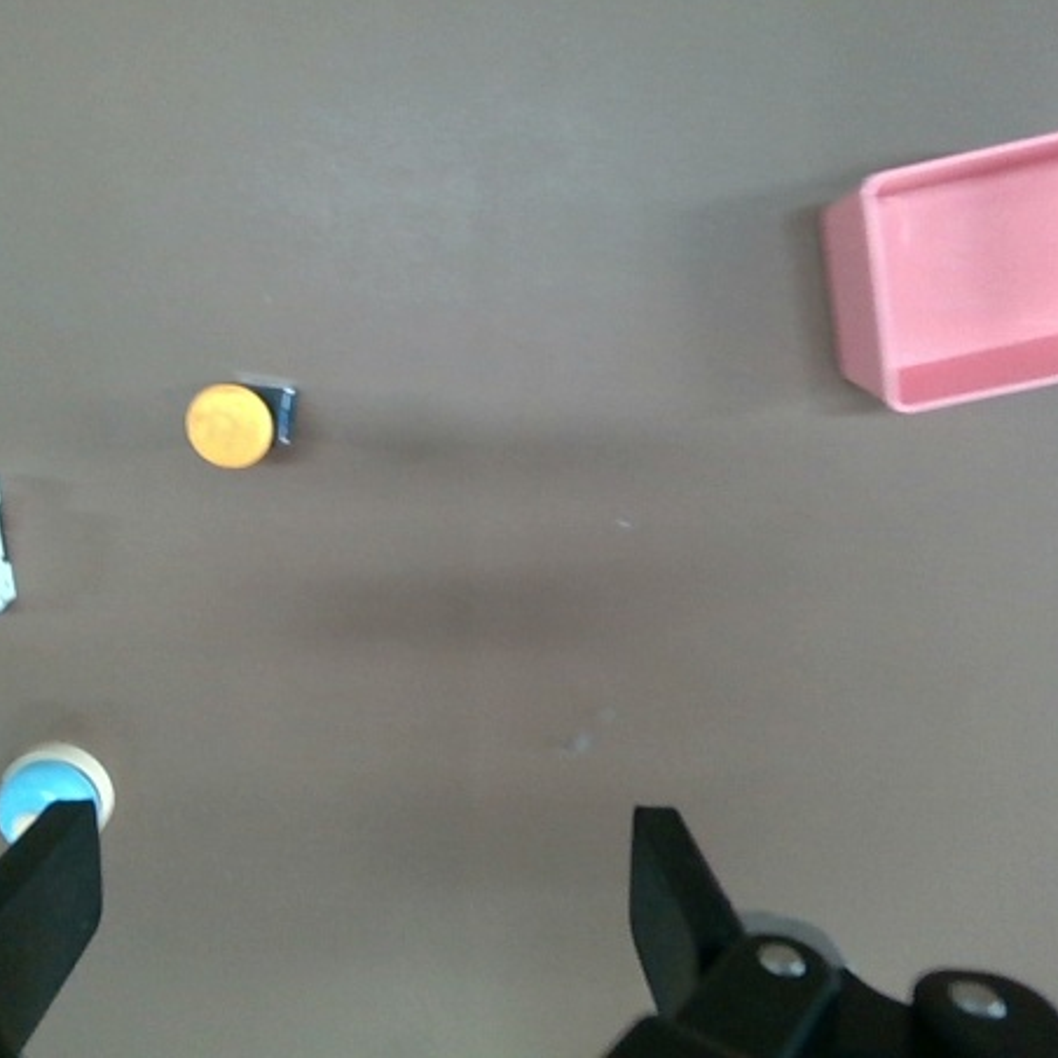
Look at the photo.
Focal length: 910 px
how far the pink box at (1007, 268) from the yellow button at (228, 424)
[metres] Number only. 0.408
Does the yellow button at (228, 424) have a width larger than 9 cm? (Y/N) N
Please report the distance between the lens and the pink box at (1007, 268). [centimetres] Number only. 47.0
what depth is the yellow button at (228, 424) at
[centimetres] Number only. 42.1
